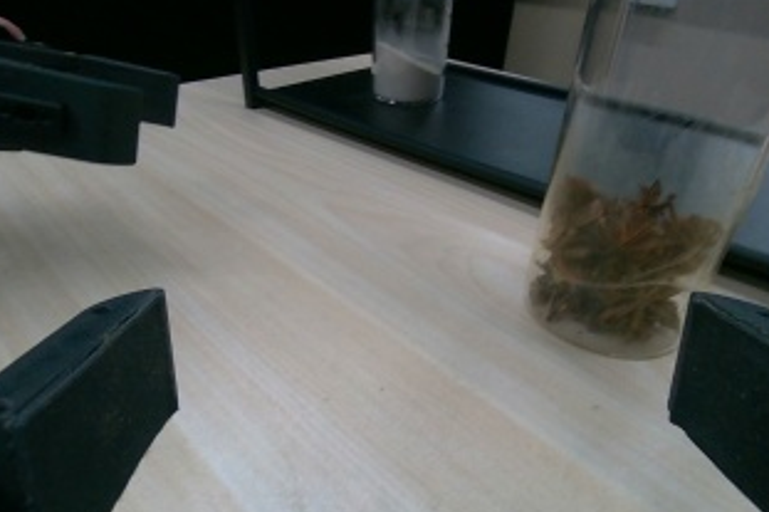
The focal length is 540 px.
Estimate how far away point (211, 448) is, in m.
0.160
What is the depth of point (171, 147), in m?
0.363
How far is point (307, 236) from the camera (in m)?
0.268
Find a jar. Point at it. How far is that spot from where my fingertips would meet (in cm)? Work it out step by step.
Where the fingertips would meet: at (412, 303), depth ≈ 11.2 cm
Jar: at (416, 87), depth ≈ 41.8 cm
Ahead = object depth − fingertip depth = 41.8 − 11.2 = 30.6 cm
Right of the fingertips ≈ 2.7 cm
Down from the fingertips ≈ -15.0 cm
Distance = √(ahead² + right² + down²) = √(30.6² + 2.7² + (-15.0)²) = 34.2 cm
